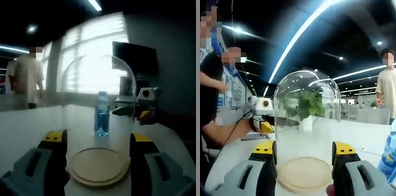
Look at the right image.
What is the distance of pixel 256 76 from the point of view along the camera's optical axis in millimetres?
4567

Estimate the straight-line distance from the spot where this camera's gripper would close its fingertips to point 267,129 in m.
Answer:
0.129

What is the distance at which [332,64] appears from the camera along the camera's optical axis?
3.247 metres

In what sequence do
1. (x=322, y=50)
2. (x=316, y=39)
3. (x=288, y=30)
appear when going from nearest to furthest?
1. (x=288, y=30)
2. (x=316, y=39)
3. (x=322, y=50)

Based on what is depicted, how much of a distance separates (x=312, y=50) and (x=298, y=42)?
59.5 centimetres

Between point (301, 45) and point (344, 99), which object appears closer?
point (301, 45)

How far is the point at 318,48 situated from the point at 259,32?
1983mm

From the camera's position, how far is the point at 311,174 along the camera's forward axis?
0.529ft

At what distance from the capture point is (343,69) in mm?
3477

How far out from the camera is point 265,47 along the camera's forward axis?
2.507 meters

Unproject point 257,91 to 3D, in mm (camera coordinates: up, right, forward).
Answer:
(490, -3084, 6031)

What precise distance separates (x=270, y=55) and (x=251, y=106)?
10.656ft

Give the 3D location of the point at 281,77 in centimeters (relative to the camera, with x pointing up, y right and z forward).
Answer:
(120.2, -93.0, 479.1)

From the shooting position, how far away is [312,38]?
2.124m

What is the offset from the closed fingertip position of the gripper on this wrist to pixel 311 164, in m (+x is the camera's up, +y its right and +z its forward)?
(-0.149, 0.018, 0.082)

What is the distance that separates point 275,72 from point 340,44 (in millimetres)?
3220

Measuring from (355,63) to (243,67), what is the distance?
17.234ft

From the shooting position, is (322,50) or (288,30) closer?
(288,30)

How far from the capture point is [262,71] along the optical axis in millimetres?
4099

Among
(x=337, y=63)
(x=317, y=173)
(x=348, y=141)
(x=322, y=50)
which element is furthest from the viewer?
(x=337, y=63)

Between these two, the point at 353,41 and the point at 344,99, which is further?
the point at 344,99

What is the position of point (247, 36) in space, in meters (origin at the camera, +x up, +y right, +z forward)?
(1.932, -1.644, 1.844)

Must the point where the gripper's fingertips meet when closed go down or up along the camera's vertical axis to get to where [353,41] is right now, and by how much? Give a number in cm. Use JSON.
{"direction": "up", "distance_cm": 185.6}

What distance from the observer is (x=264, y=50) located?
8.638ft

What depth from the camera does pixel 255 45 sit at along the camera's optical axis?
2.342 m

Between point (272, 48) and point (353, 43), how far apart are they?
2.748 metres

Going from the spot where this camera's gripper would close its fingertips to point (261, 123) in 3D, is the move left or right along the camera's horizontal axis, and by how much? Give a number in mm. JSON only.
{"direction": "left", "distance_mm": 118}
